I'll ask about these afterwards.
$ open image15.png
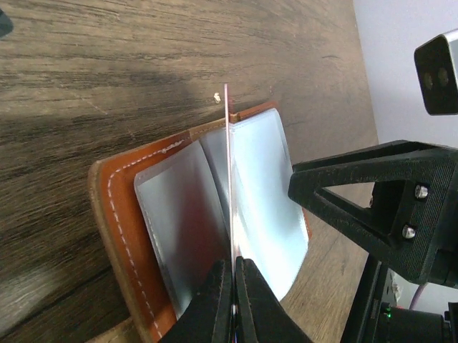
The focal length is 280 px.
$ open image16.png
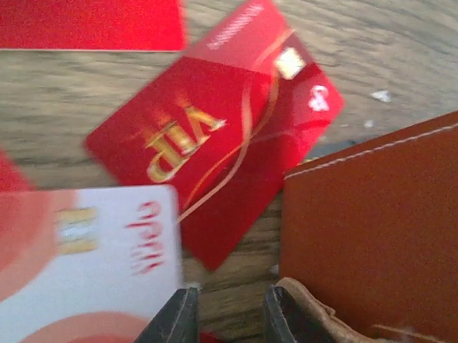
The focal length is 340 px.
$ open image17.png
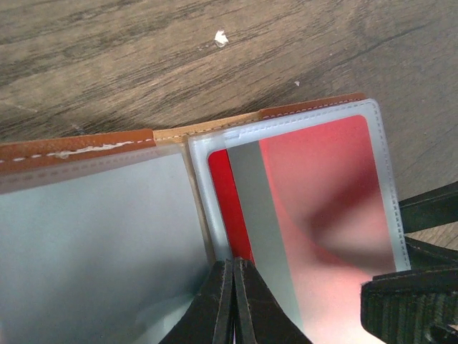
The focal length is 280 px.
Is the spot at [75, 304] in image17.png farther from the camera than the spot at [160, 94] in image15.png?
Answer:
no
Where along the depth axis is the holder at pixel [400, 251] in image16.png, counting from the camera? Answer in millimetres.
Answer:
about 65 millimetres
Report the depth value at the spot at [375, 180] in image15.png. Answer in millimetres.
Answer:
about 140 millimetres
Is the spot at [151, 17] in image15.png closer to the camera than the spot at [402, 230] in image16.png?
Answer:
no
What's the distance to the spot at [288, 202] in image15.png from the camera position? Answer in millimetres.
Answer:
about 167 millimetres
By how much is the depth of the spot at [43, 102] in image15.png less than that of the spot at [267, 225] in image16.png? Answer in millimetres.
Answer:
35 millimetres
